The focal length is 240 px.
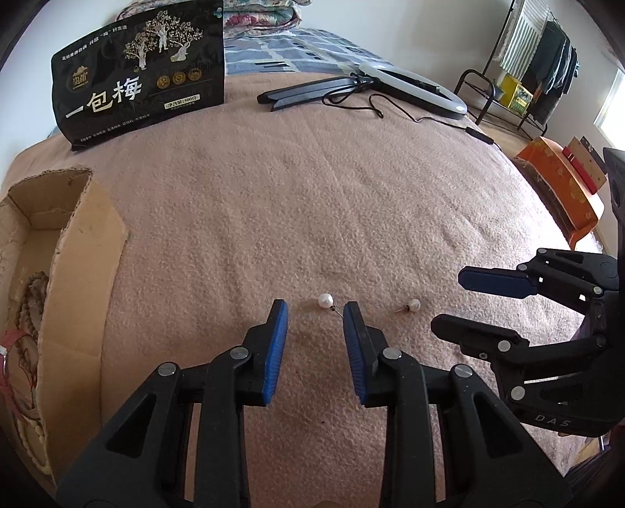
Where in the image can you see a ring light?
(414, 90)

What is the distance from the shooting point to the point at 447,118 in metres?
0.353

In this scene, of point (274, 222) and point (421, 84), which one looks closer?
point (274, 222)

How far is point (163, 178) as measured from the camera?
0.175 meters

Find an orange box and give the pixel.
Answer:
(558, 187)

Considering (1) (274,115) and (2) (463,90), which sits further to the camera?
(2) (463,90)

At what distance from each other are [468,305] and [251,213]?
0.176 meters

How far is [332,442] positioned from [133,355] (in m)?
0.123

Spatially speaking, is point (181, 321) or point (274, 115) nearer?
point (181, 321)

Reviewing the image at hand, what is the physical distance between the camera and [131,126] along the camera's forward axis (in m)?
0.207

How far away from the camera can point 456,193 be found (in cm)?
22.1

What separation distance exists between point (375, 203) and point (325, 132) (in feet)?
0.355

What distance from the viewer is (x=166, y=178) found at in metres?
0.176

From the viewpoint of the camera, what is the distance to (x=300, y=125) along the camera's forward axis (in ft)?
0.797

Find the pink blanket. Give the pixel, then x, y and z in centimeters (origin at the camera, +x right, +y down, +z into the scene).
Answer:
[312,195], at (-0.1, -3.9, 18.5)

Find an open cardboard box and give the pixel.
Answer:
(77, 241)

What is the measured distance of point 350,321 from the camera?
10.5cm

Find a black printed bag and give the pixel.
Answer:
[137, 70]

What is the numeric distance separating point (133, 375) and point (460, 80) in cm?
211.5

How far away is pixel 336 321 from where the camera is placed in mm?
135

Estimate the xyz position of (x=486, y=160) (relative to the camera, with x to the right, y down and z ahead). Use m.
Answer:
(0.276, -0.136, 0.293)

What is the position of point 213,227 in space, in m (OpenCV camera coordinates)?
(-0.070, -0.013, 0.157)
